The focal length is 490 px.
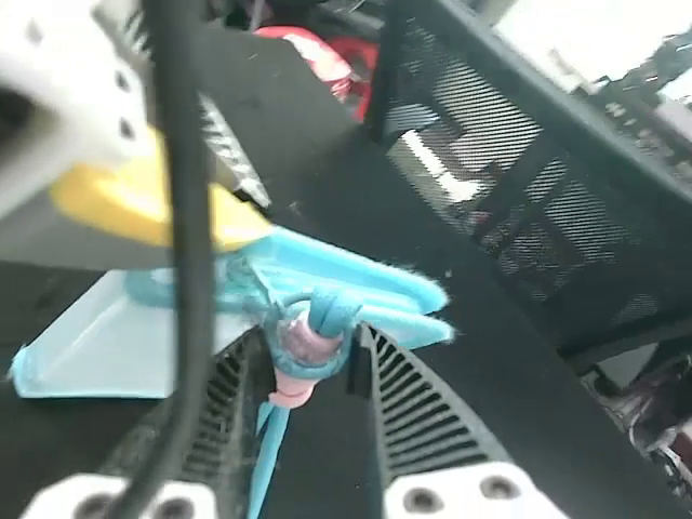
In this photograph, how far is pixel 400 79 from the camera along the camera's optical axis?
52.6 cm

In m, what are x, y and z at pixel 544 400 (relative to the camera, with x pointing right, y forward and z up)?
(0.164, 0.423, -0.122)

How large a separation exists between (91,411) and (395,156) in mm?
406

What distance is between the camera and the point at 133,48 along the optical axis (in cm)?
12.3

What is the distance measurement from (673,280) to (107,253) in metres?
0.449

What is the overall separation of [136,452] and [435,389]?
0.061 m

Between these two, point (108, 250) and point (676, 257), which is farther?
point (676, 257)

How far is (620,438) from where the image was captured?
0.431 meters

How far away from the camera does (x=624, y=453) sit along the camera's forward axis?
42.3 centimetres

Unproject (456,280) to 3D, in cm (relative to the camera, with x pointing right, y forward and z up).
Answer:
(10.0, 47.6, -2.0)

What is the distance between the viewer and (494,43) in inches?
16.87

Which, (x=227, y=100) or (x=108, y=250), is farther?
(x=227, y=100)

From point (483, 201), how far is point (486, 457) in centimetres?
44.7

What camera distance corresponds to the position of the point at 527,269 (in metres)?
0.509

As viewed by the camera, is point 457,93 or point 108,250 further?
point 457,93

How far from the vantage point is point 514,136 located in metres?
0.454

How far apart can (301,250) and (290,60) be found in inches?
20.15

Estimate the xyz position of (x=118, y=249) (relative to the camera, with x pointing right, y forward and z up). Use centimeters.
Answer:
(-5.0, 10.3, 0.2)

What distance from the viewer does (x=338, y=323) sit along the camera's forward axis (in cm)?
13.6

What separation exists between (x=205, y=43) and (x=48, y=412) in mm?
433

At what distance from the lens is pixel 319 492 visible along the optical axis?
299mm
